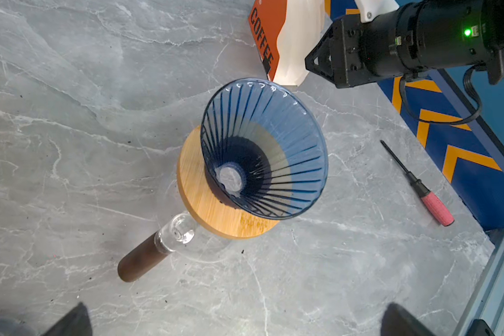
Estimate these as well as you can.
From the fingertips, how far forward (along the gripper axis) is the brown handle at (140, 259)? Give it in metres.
0.122 m in the pointing direction.

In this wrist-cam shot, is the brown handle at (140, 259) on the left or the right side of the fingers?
I'm going with left.

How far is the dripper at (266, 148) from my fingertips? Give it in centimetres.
Around 16.5 cm to the dripper at (266, 148).

